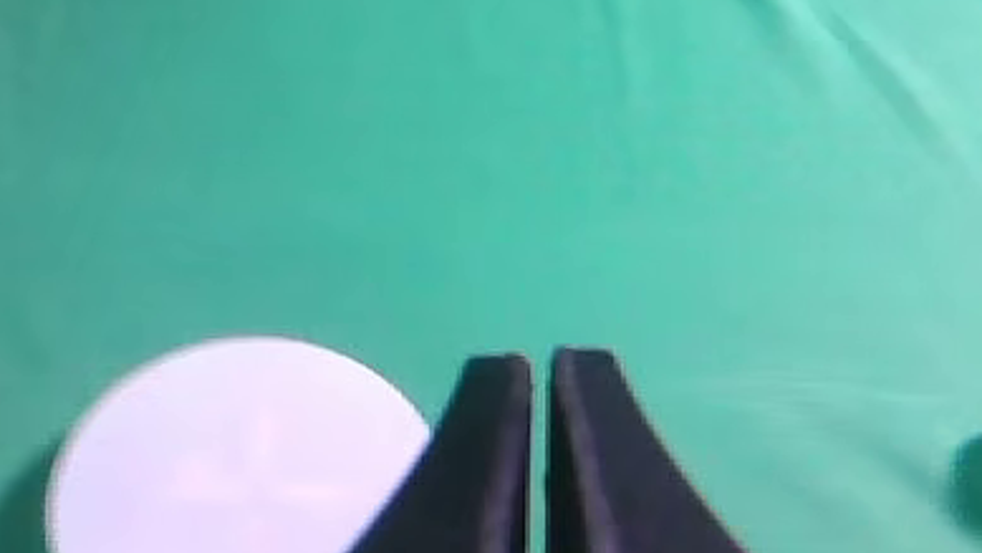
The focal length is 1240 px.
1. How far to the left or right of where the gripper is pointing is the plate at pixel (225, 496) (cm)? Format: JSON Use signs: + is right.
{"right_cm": -9.5}
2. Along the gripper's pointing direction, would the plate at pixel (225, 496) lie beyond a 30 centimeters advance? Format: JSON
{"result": false}
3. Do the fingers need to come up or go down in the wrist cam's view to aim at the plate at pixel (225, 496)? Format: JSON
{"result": "down"}
